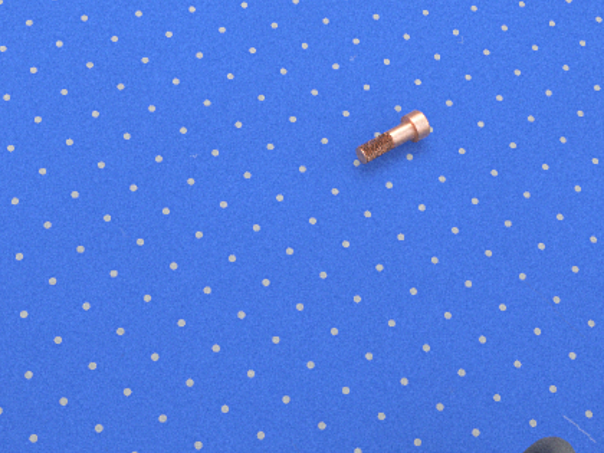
Operator: Going by depth from the camera, is point [87, 423] the nearer one relative to point [440, 148]? Answer in JSON.
Robot: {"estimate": true}
Operator: Quick sanity check: point [581, 242] more than 30 cm out from the camera? Answer in JSON.
Robot: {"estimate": true}
Operator: Using depth, how far is the bolt at pixel [396, 137] from point [19, 153]? Use centimetres. Answer in JSON.
Robot: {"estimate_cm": 19.2}
